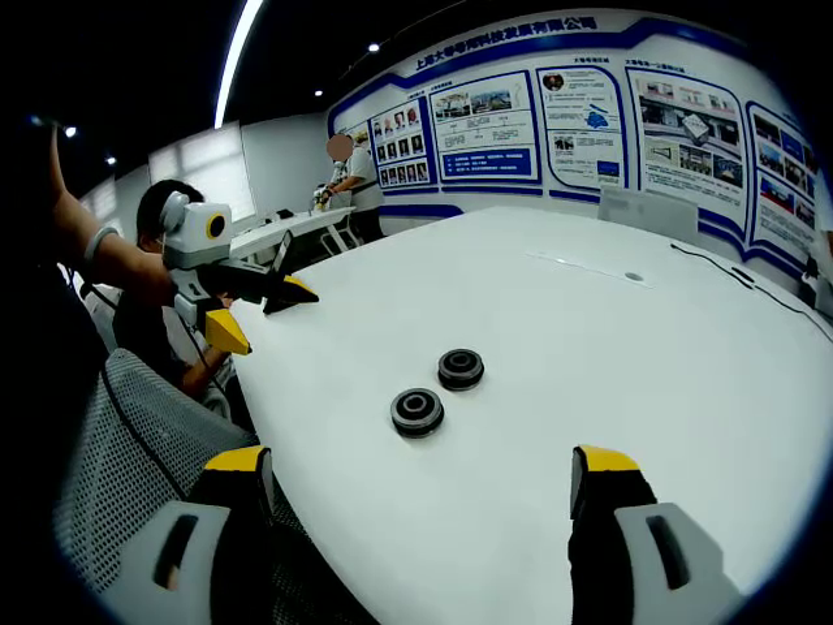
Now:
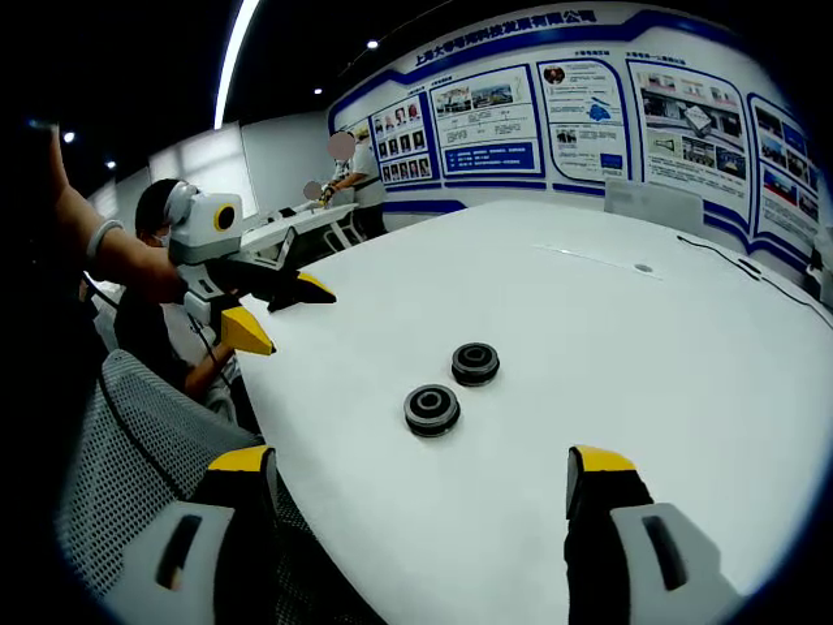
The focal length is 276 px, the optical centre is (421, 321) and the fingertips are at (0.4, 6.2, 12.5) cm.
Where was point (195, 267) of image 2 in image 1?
[187, 272]
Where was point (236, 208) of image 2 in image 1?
[226, 218]
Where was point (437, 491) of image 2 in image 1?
[422, 490]
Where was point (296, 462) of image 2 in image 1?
[285, 462]
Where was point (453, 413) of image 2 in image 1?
[437, 415]
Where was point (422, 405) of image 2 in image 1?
[407, 408]
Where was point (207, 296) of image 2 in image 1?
[194, 298]
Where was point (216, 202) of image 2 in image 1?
[208, 211]
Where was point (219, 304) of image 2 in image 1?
[204, 306]
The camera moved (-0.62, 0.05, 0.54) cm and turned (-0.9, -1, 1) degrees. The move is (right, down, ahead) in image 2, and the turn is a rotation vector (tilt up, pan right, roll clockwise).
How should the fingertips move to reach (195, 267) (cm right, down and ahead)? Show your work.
Match in image 1: (187, 272)
Lens distortion: too large to triangulate
Depth by eye ≈ 18.1 cm
Right of the camera ≈ -20.1 cm
Down from the camera ≈ -4.8 cm
From the fingertips = (right, down, depth) − fingertips = (-20.1, -4.8, 18.1) − (0.4, 6.2, 12.5) = (-20.5, -11.0, 5.6) cm
Between the fingers? no
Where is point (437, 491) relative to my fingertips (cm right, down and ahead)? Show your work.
Match in image 1: (422, 490)
Lens distortion: too large to triangulate
Depth by eye ≈ 15.7 cm
Right of the camera ≈ 1.1 cm
Down from the camera ≈ 11.2 cm
From the fingertips = (right, down, depth) − fingertips = (1.1, 11.2, 15.7) − (0.4, 6.2, 12.5) = (0.7, 5.0, 3.2) cm
Between the fingers? no
